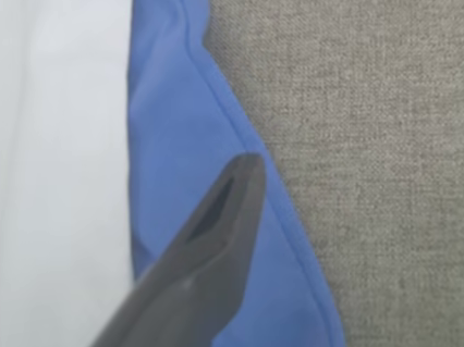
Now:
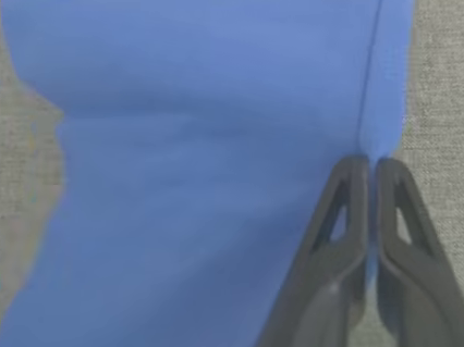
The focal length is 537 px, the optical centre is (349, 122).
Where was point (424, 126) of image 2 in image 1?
out of view
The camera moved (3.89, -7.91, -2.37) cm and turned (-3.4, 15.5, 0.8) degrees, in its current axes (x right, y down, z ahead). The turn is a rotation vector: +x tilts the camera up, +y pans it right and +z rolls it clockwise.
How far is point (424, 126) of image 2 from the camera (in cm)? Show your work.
Match in image 1: out of view, so can't triangulate
Depth ≈ 16.9 cm
